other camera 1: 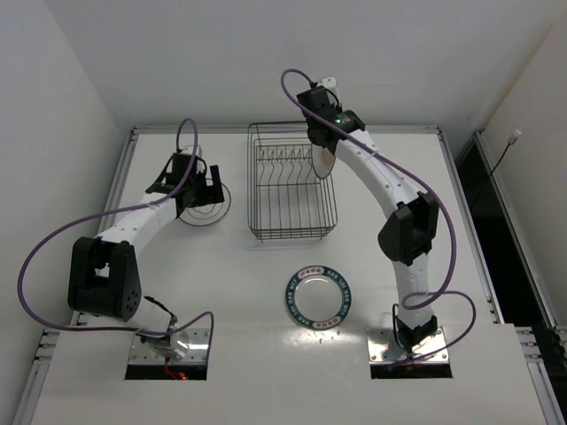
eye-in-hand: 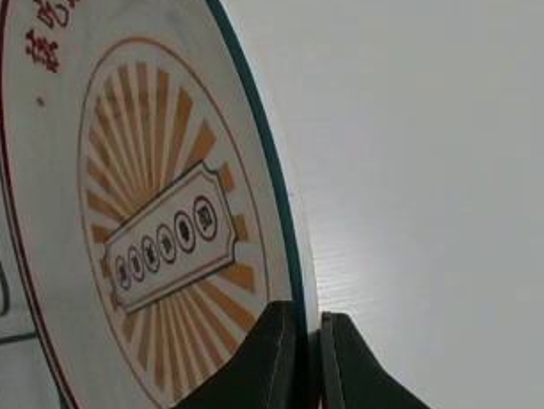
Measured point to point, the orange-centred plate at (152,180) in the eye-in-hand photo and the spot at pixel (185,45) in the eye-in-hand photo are 4 centimetres apart.
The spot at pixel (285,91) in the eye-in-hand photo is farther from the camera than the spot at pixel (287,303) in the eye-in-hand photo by 28 centimetres.
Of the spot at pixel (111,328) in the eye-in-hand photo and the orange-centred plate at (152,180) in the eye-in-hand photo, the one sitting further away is the spot at pixel (111,328) in the eye-in-hand photo.
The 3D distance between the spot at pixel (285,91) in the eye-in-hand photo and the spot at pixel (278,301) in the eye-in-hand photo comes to 29 centimetres.
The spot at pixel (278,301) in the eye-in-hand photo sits 14 centimetres from the camera.
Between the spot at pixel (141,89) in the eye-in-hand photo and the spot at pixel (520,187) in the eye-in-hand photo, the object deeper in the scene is the spot at pixel (520,187) in the eye-in-hand photo.
